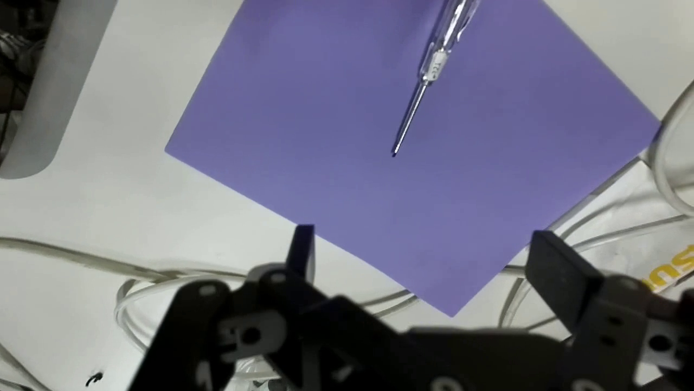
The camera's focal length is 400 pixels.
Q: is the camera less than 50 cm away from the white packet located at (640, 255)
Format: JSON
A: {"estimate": true}
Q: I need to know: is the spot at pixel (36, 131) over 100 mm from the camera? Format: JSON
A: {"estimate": true}
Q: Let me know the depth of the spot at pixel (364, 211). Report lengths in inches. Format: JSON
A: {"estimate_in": 14.4}
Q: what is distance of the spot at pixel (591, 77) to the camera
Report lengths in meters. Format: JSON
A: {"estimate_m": 0.306}
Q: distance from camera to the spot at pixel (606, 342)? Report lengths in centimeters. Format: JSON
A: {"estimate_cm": 8.5}
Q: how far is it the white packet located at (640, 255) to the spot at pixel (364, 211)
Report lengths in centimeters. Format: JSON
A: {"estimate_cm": 28.0}
